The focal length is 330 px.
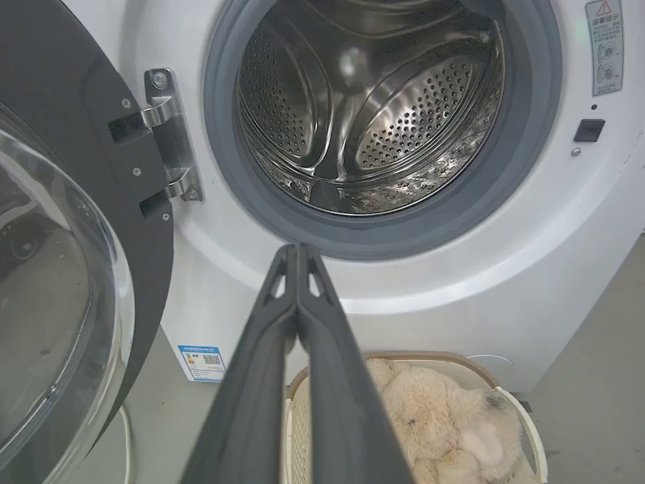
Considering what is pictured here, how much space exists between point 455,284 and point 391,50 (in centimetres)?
45.0

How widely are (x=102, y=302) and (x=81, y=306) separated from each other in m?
0.03

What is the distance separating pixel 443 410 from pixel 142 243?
1.285ft

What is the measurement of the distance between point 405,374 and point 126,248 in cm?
37.7

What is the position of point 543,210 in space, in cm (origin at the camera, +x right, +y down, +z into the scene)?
(24.4, -3.6, 37.0)

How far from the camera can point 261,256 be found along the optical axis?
1.410 ft

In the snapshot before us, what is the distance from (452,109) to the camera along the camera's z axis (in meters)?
0.68

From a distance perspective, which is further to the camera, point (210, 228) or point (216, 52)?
point (210, 228)

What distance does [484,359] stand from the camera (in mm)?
514

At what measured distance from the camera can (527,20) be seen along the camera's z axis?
0.26 meters

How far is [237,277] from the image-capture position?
430mm

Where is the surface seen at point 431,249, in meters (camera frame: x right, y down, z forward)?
(0.134, 0.010, 0.415)

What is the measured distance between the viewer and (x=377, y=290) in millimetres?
455

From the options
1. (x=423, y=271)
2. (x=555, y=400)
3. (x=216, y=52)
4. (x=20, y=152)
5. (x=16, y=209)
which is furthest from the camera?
(x=555, y=400)

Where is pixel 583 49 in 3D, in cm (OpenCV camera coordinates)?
(22.3, -16.4, 27.4)

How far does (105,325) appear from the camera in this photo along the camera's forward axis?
0.26 metres

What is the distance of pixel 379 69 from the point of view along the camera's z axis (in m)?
0.63

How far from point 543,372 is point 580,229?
0.954 feet

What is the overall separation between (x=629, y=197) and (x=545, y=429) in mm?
425

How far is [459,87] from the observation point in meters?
0.65

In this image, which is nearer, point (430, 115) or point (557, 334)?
point (557, 334)

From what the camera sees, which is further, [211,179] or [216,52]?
[211,179]

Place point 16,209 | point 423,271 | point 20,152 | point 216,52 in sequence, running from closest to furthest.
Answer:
point 20,152 < point 16,209 < point 216,52 < point 423,271
